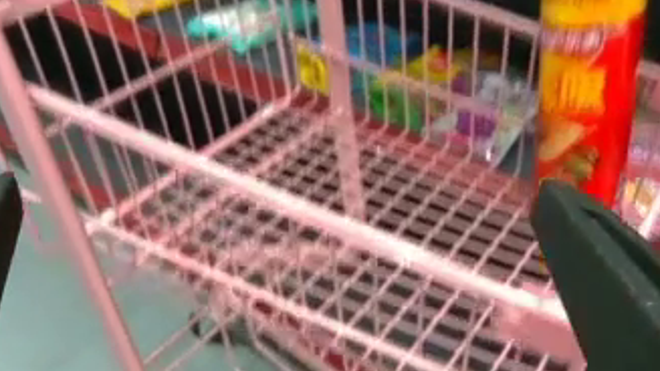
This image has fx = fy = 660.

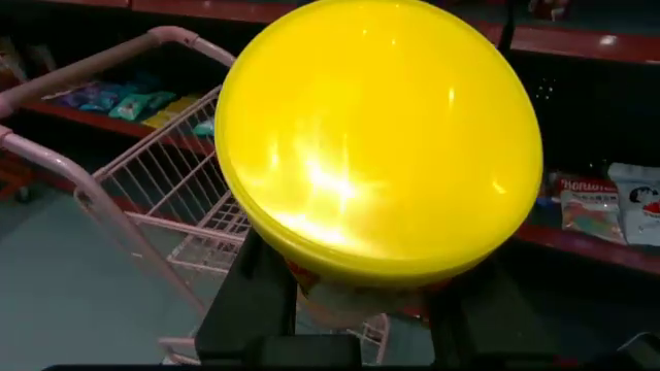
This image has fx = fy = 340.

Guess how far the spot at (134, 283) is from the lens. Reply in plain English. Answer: I'd say 1.188 meters.
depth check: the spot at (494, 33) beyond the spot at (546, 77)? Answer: No
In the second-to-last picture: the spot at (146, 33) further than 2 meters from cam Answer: No
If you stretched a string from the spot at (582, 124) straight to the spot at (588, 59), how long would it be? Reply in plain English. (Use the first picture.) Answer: Estimated: 0.049 meters.
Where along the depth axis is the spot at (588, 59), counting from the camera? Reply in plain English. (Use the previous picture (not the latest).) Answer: It's roughly 0.470 meters from the lens.
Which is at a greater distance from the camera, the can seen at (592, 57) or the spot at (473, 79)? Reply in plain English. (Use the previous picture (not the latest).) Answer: The spot at (473, 79), it's more distant.
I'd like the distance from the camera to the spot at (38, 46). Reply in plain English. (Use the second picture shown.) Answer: It's 1.287 meters away.
